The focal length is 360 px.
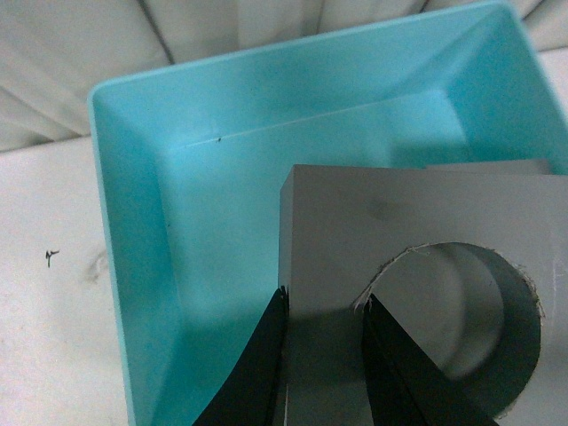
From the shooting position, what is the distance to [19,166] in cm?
33.2

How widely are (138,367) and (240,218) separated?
0.485 feet

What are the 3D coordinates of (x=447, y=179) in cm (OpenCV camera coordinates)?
(4.6, -1.1, 10.0)

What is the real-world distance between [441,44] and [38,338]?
1.344 feet

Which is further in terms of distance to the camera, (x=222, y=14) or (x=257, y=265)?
(x=257, y=265)

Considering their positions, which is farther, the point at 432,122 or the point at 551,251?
the point at 432,122

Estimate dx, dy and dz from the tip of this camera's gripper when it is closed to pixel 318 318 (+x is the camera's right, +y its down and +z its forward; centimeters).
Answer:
(0.0, 0.4, -1.1)

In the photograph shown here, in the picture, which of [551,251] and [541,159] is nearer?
[551,251]

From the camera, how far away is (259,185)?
0.322m

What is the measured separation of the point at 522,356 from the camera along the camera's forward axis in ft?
0.338

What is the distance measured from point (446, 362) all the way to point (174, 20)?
24.0 centimetres

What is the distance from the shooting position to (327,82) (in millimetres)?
292

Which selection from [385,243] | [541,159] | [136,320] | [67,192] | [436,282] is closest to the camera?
[385,243]

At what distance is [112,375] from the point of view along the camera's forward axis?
287 mm

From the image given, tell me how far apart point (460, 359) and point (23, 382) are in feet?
1.089

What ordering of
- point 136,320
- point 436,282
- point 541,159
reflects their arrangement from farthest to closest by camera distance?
point 541,159
point 136,320
point 436,282

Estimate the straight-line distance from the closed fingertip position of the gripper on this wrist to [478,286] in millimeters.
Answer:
56

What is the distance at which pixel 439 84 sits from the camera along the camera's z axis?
1.116ft

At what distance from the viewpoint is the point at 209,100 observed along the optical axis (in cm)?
27.6

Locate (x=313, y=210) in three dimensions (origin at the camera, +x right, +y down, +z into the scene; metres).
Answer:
(0.008, -0.002, 0.095)

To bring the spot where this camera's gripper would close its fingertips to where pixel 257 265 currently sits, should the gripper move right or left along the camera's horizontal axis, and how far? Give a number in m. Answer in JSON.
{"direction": "left", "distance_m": 0.031}

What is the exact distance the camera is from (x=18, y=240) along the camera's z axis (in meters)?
0.315

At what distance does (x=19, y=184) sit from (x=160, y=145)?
14.2 centimetres

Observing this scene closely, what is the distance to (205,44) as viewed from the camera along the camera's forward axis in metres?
0.249

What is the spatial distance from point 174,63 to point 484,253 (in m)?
0.243

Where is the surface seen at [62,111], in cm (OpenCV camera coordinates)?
(-17.4, -8.4, 27.6)

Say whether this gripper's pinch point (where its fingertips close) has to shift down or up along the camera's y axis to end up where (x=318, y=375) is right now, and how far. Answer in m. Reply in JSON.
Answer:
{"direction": "down", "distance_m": 0.018}
